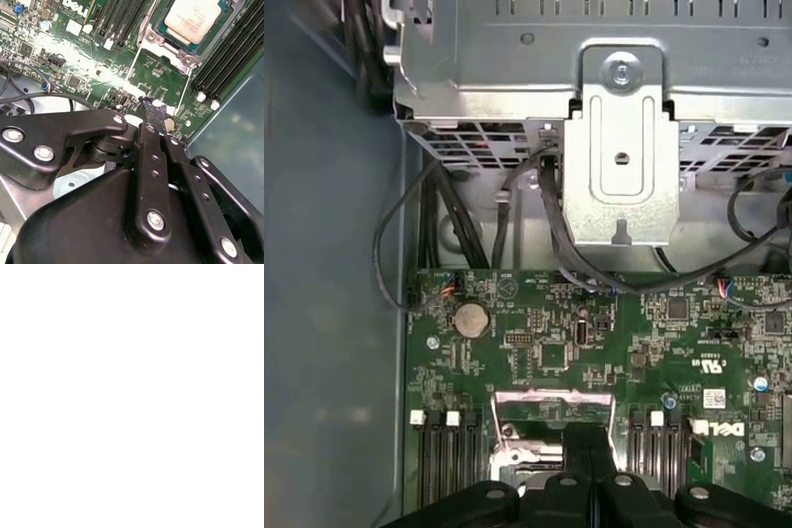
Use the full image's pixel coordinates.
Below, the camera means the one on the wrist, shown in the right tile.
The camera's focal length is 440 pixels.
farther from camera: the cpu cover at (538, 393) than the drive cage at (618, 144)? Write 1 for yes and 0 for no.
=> 1
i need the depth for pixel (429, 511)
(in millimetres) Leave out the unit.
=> 93
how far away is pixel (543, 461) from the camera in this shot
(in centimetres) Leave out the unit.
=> 24.0
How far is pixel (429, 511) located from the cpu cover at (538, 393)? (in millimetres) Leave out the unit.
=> 170
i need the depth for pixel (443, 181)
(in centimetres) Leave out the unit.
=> 27.4
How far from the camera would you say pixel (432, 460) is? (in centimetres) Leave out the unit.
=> 26.1
